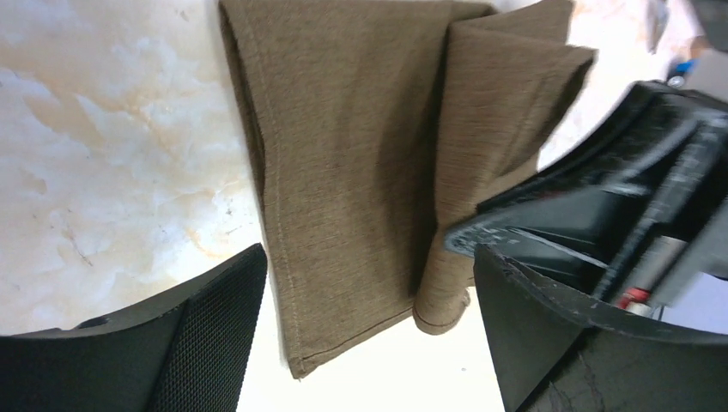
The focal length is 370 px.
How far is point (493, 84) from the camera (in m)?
0.20
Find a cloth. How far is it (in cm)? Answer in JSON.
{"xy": [347, 81], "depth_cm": 22.9}
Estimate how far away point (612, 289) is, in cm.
17.2
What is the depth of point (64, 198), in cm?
16.2
